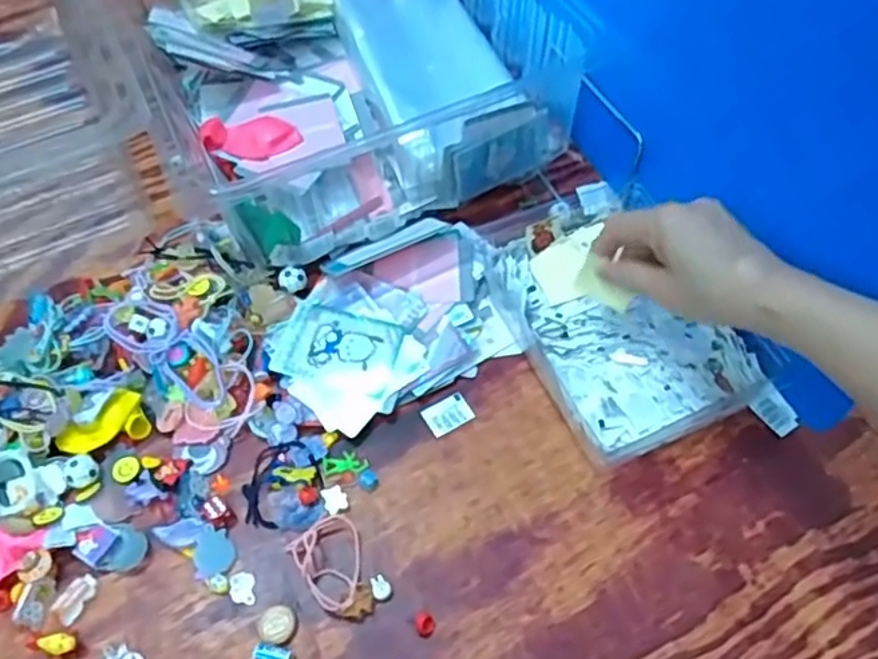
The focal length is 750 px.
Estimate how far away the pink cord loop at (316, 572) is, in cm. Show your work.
Edges: (312, 525), (365, 616)
True size ≈ 6.7 cm
Size in pixels = √((365 − 312)² + (616 − 525)²) = 105 px
Distance from the camera = focal length × true size / size in pixels = 750 × 6.7 / 105 = 47.9 cm
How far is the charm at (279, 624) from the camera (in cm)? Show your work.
Edges: (256, 624), (297, 624)
True size ≈ 2.5 cm
Size in pixels = 297 − 256 = 41 px
Distance from the camera = focal length × true size / size in pixels = 750 × 2.5 / 41 = 45.7 cm
